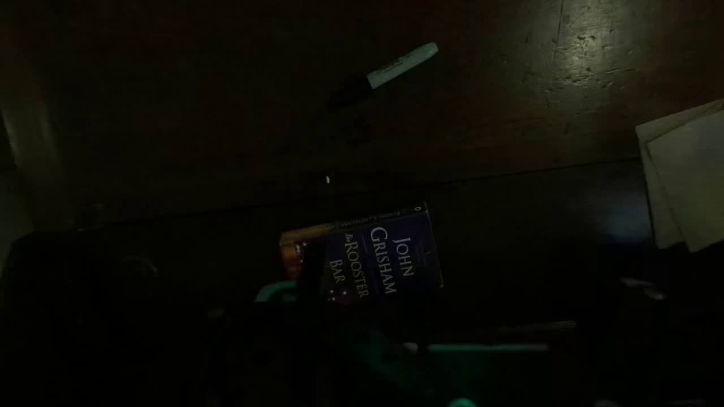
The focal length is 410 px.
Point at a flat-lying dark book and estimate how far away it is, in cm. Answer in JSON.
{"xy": [380, 256], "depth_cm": 52.6}
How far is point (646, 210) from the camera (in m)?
0.513
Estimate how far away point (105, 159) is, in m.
0.542
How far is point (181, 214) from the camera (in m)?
0.561
